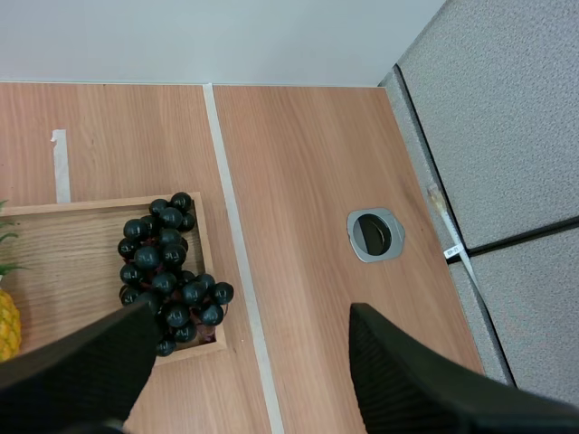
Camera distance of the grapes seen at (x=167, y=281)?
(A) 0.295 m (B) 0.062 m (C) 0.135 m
(A) 0.295 m

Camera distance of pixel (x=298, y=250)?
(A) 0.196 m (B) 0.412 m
(B) 0.412 m

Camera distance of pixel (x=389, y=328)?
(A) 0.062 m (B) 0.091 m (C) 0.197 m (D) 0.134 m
(B) 0.091 m

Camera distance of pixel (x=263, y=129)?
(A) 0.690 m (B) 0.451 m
(B) 0.451 m

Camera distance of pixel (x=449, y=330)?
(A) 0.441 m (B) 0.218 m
(A) 0.441 m

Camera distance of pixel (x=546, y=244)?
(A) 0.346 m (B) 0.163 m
(A) 0.346 m

